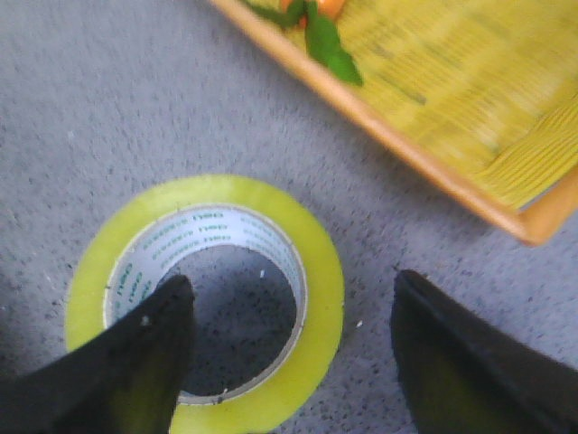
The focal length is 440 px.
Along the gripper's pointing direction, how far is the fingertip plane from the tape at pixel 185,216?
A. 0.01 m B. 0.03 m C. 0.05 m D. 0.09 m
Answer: D. 0.09 m
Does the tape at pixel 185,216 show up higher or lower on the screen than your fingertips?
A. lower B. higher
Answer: B. higher
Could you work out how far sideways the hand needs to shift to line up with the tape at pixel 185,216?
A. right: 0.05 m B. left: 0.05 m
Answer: B. left: 0.05 m
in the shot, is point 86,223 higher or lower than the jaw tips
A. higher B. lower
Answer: A. higher
